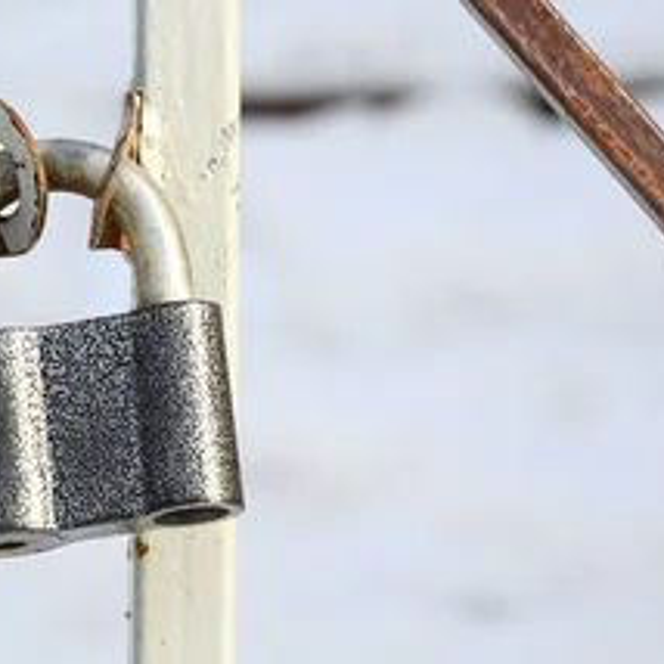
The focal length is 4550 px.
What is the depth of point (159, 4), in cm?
118.9
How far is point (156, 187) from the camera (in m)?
1.157
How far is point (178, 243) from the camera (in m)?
1.147
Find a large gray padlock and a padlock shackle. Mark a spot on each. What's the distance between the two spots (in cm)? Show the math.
Large gray padlock: pixel (63, 386), depth ≈ 111.6 cm
Padlock shackle: pixel (1, 190), depth ≈ 115.3 cm
Offset in the image plane ≈ 5.2 cm
Depth offset = 115.3 - 111.6 = 3.7 cm
Straight-line distance = √(offset in the image plane² + depth offset²) = √(5.2² + 3.7²) = 6.4 cm
